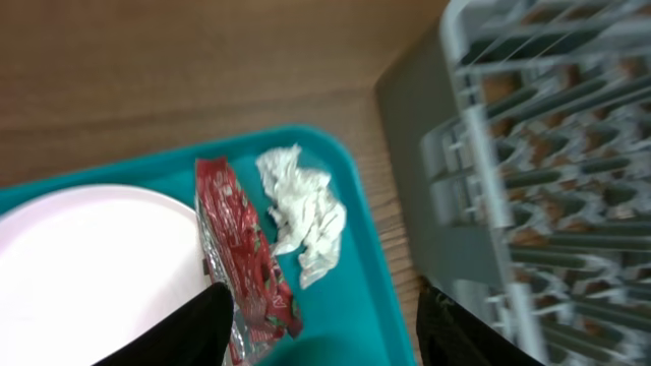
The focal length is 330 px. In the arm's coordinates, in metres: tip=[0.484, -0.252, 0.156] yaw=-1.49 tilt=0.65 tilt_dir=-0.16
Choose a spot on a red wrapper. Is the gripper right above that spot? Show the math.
Red wrapper: at (242, 265)
Spot straight below the gripper: (287, 263)
Error right in the picture ≈ -0.029 m
Error up in the picture ≈ 0.000 m
Picture right, in the arm's axes = (cos(yaw), sin(yaw)) = (cos(-1.49), sin(-1.49)) = (0.081, -0.997)
Picture up, in the arm's axes = (-sin(yaw), cos(yaw)) = (0.997, 0.081)
Move = error right × picture right + error up × picture up = -0.029 × (0.081, -0.997) + 0.000 × (0.997, 0.081) = (-0.002, 0.029) m
Target = tip + move = (0.484, -0.252) + (-0.002, 0.029) = (0.482, -0.223) m
Length of the move = √((-0.002)² + 0.029²) = 0.029 m
Lined up (within 0.02 m)? 0.029 ≥ 0.02, so no
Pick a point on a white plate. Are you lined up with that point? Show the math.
White plate: at (100, 250)
Spot straight below the gripper: (287, 263)
Error right in the picture ≈ -0.126 m
Error up in the picture ≈ 0.008 m
Picture right, in the arm's axes = (cos(yaw), sin(yaw)) = (cos(-1.49), sin(-1.49)) = (0.081, -0.997)
Picture up, in the arm's axes = (-sin(yaw), cos(yaw)) = (0.997, 0.081)
Move = error right × picture right + error up × picture up = -0.126 × (0.081, -0.997) + 0.008 × (0.997, 0.081) = (-0.002, 0.126) m
Target = tip + move = (0.484, -0.252) + (-0.002, 0.126) = (0.482, -0.126) m
Length of the move = √((-0.002)² + 0.126²) = 0.126 m
Lined up (within 0.02 m)? 0.126 ≥ 0.02, so no
